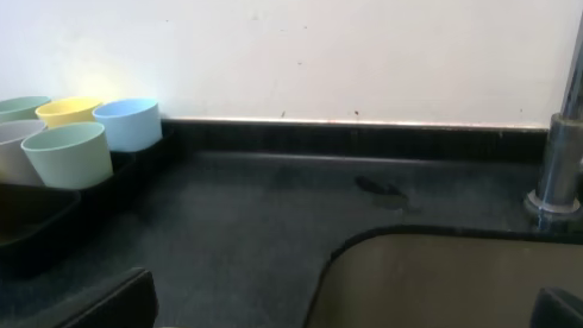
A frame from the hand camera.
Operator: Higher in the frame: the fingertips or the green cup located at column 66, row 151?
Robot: the green cup located at column 66, row 151
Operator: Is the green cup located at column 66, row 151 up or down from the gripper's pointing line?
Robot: down
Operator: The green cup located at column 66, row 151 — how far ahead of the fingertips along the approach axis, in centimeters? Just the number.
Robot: 27.4
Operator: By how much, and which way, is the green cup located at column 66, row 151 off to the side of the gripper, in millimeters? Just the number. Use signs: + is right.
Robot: -286
